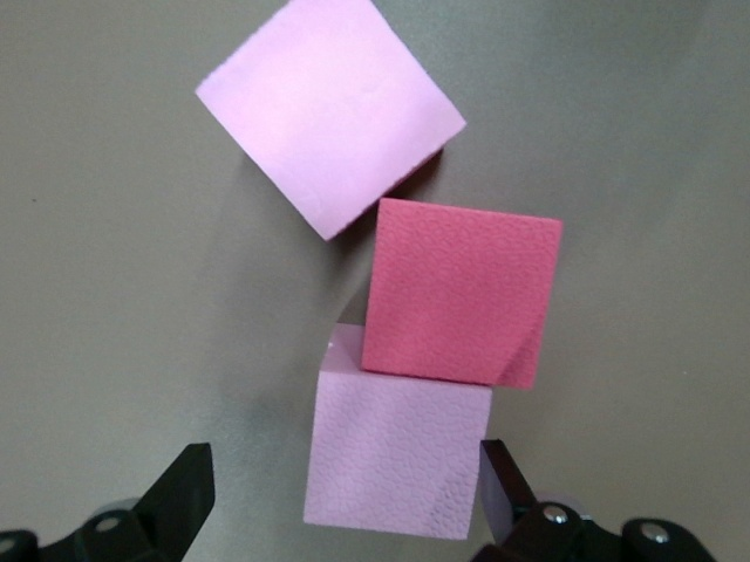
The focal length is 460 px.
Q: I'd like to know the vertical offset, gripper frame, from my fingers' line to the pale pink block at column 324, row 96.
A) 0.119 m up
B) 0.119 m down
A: A)
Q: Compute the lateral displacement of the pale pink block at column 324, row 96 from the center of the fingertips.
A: 0.006 m to the left
